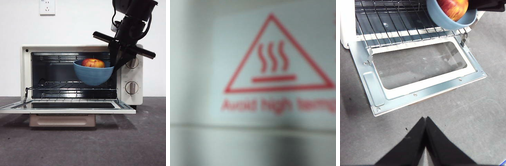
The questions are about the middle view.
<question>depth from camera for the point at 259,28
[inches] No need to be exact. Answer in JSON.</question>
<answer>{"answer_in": 2}</answer>
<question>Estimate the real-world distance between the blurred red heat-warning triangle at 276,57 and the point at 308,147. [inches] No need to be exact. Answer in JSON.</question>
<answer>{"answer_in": 1}</answer>
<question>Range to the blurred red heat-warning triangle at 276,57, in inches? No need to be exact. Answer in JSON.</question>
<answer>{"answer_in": 2}</answer>
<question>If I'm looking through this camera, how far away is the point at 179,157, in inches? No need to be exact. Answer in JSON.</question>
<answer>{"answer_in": 2}</answer>
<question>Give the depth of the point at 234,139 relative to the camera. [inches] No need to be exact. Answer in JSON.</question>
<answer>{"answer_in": 2}</answer>
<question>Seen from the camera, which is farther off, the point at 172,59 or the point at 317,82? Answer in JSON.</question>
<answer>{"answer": "point at 172,59"}</answer>
